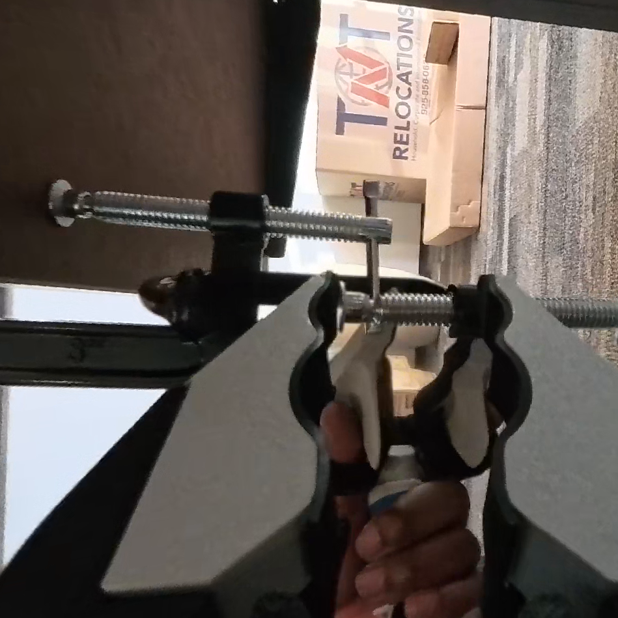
the table clamp at (61, 350) camera distance: 22.8 centimetres
the table clamp at (61, 350) distance from pixel (95, 418): 386.1 centimetres
depth at pixel (512, 51): 183.0 centimetres
viewer distance to pixel (21, 118): 21.2 centimetres
pixel (171, 282) depth: 21.5 centimetres
